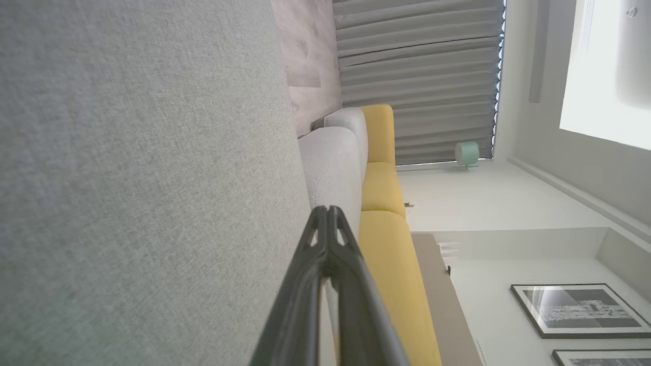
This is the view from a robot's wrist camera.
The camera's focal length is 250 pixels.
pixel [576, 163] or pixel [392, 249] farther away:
Pixel [576, 163].
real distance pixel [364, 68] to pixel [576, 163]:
2.55 m.
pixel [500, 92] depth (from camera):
3.10 m.
